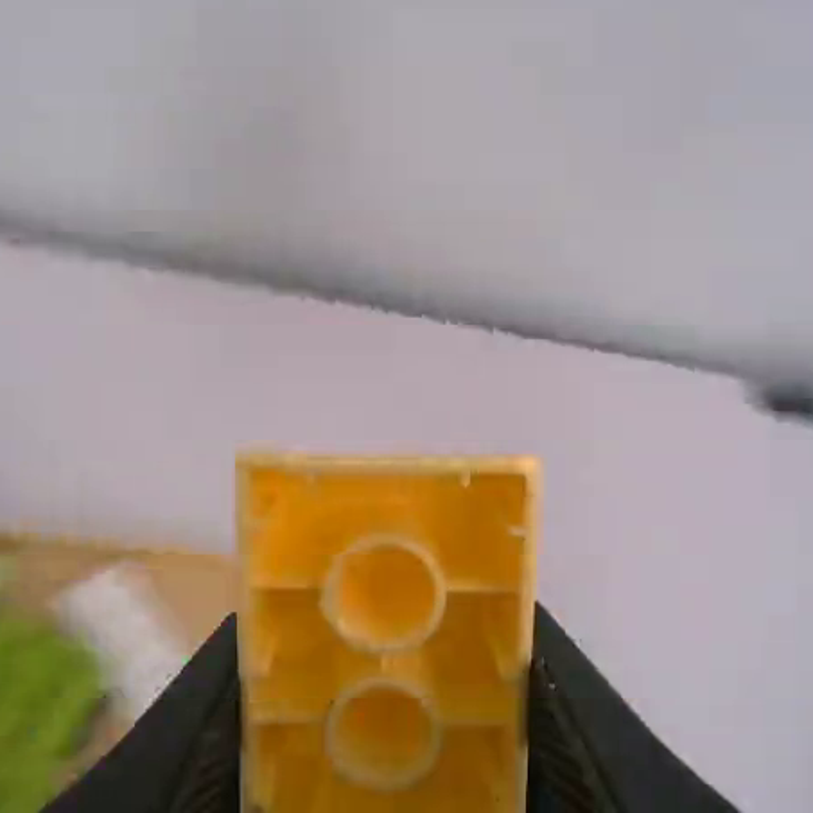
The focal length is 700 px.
[INFO] sensor-to-yellow block at [383, 490] distance: 72 millimeters
